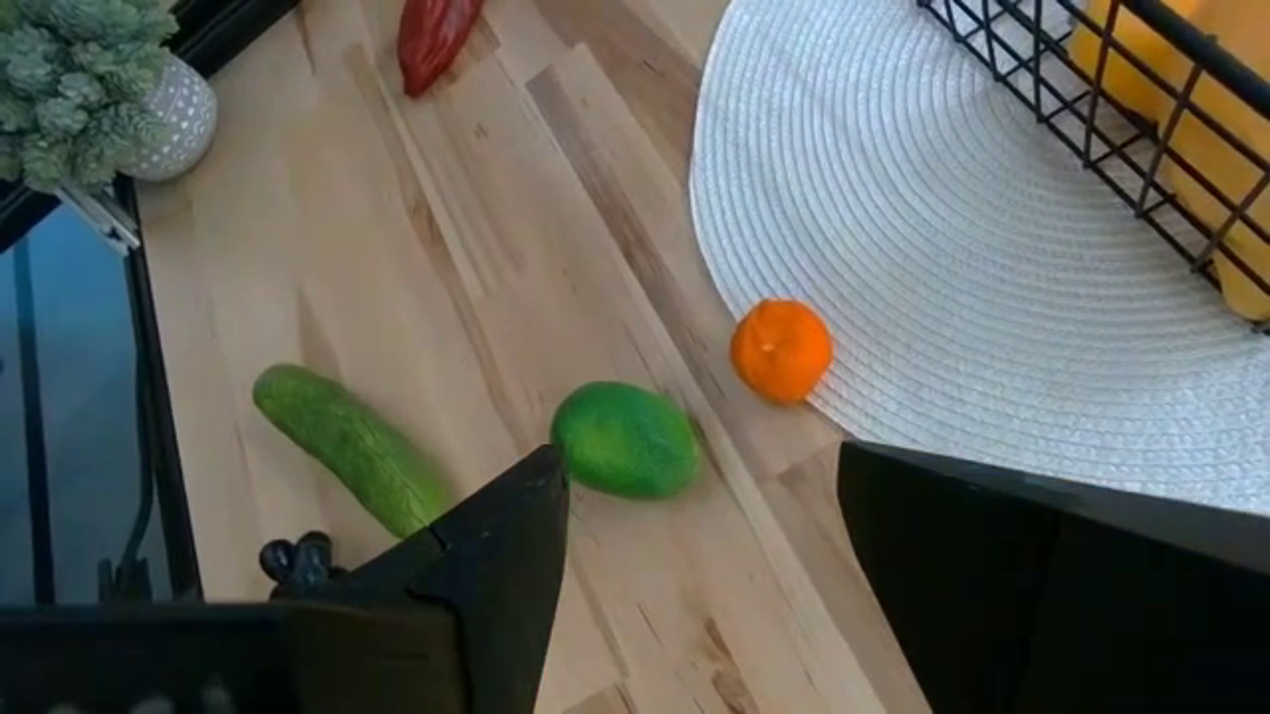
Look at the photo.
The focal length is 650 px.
Based on the photo, is the green lime narrow enough to grip with fingers that open to 80 mm? True or false?
Answer: True
Can you tell me if the orange at column 778, row 352 is too wide for a gripper that opens to 20 mm? True or false?
Answer: True
how far and which way, in camera directions (left/right, up/down, forward/back), is the green lime at column 626, row 441 from the orange at column 778, row 352?
Answer: 62 mm to the left, 36 mm down and 0 mm back
